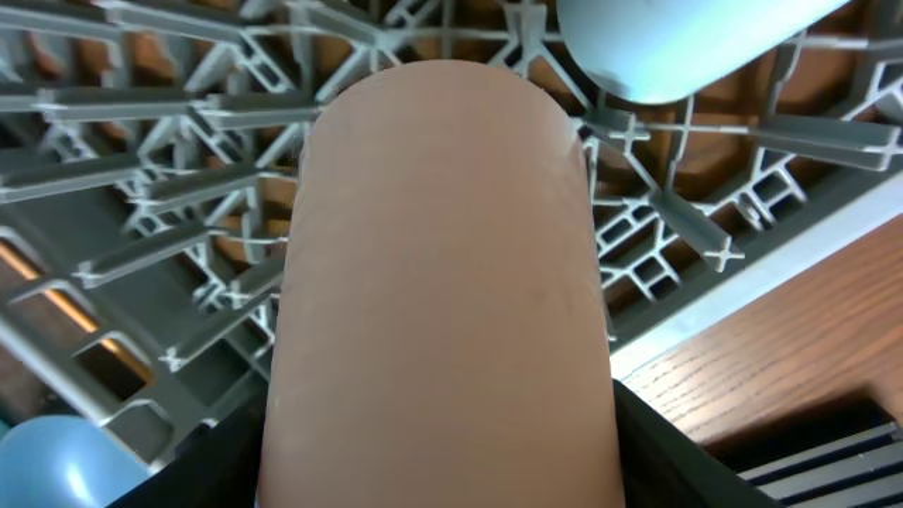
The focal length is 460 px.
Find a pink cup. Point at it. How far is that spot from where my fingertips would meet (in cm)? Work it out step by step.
Where the fingertips would meet: at (446, 420), depth: about 9.5 cm
Pink cup: at (445, 284), depth: about 7.0 cm
Forward = object depth - fingertip depth = 7.0 - 9.5 = -2.5 cm
Right of the fingertips: about 0.0 cm
Down from the fingertips: about -3.0 cm
Straight-line distance = sqrt(forward^2 + right^2 + down^2) = sqrt((-2.5)^2 + 0.0^2 + (-3.0)^2) = 3.9 cm
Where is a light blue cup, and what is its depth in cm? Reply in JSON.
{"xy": [677, 35], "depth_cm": 14.1}
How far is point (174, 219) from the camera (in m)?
0.283
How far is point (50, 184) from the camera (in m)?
0.217
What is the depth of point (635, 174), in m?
0.228
